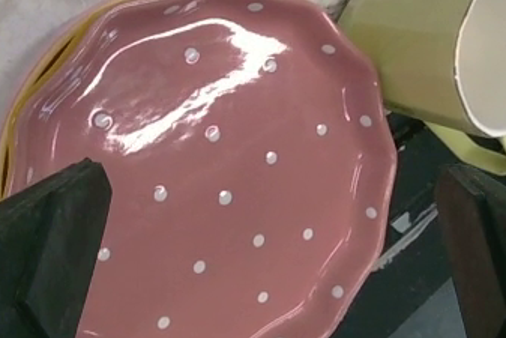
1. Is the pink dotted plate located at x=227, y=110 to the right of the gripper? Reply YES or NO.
NO.
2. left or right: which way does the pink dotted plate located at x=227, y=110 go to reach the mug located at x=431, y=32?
right
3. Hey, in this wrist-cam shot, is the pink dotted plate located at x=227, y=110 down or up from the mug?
down
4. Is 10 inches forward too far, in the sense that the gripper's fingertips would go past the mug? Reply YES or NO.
YES.
